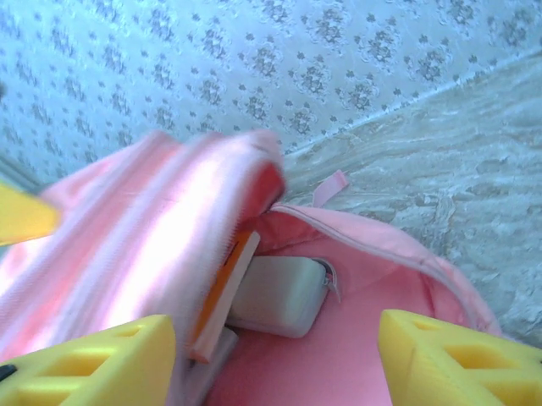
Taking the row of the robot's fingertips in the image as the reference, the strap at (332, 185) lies above it.
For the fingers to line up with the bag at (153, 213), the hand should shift 6.0 cm left.
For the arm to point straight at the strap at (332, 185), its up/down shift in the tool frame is 12.0 cm down.
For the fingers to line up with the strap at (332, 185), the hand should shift 9.3 cm right.
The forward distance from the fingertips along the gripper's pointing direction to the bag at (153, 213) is 7.8 cm.
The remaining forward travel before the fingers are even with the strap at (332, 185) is 40.0 cm.
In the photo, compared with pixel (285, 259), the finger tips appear lower.
